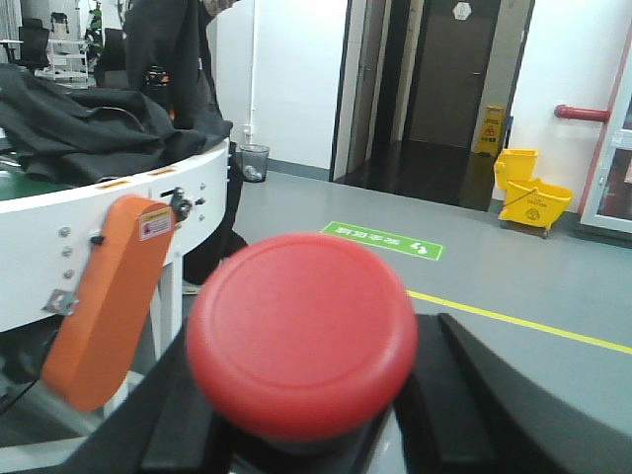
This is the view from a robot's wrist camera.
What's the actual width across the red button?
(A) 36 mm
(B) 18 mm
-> (A)
